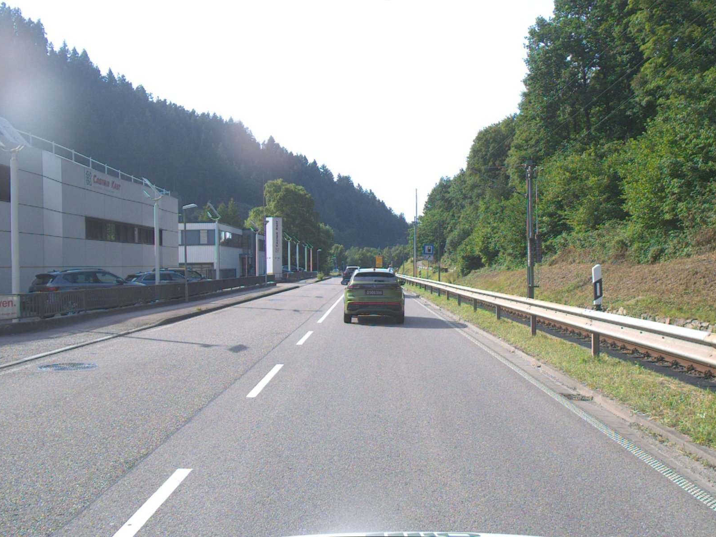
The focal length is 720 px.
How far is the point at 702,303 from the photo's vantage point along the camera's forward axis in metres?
23.3

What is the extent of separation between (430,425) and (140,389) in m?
3.99

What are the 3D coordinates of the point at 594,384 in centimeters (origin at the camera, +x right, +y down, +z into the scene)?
(299, 139, 903)

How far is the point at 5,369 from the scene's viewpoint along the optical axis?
10.7 meters

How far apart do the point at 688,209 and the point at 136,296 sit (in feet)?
77.5

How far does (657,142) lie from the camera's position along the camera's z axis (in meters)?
37.1

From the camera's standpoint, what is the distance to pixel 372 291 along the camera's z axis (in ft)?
63.6

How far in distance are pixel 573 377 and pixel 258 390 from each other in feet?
14.0

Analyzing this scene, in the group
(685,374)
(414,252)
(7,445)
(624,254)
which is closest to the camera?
(7,445)

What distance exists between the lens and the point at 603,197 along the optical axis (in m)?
47.3

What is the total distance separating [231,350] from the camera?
43.2 feet

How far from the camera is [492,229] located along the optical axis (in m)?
77.1

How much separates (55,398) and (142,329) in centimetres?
912

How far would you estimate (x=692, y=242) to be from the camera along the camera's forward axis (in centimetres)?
3162

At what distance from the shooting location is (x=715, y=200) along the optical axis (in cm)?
3078

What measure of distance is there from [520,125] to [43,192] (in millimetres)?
56473

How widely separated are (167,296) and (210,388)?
18.8m

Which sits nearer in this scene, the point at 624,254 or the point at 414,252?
the point at 624,254

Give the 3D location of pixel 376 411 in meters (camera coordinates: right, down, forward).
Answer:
(0.20, 1.48, 7.83)

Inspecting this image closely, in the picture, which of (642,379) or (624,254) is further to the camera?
(624,254)

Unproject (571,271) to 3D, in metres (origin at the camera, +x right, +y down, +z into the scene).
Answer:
(13.58, 0.20, 45.50)

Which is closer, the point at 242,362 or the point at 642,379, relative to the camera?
the point at 642,379

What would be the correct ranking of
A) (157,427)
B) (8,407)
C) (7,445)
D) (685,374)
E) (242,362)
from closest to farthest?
(7,445) < (157,427) < (8,407) < (685,374) < (242,362)
